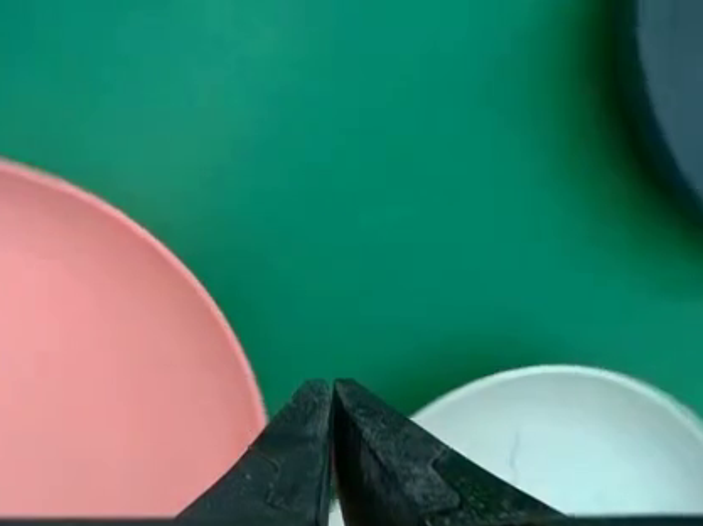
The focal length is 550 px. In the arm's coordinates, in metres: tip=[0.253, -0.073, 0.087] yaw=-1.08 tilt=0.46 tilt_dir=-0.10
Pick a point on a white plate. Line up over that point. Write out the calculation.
White plate: at (572, 430)
Spot straight below the gripper: (246, 370)
Error right in the picture ≈ 0.141 m
Error up in the picture ≈ -0.029 m
Picture right, in the arm's axes = (cos(yaw), sin(yaw)) = (cos(-1.08), sin(-1.08)) = (0.471, -0.882)
Picture up, in the arm's axes = (-sin(yaw), cos(yaw)) = (0.882, 0.471)
Move = error right × picture right + error up × picture up = 0.141 × (0.471, -0.882) + (-0.029) × (0.882, 0.471) = (0.041, -0.138) m
New position = tip + move = (0.253, -0.073) + (0.041, -0.138) = (0.294, -0.211) m
Length of the move = √(0.041² + (-0.138)²) = 0.144 m
Lined up to begin with (within 0.02 m)? 0.144 ≥ 0.02, so no
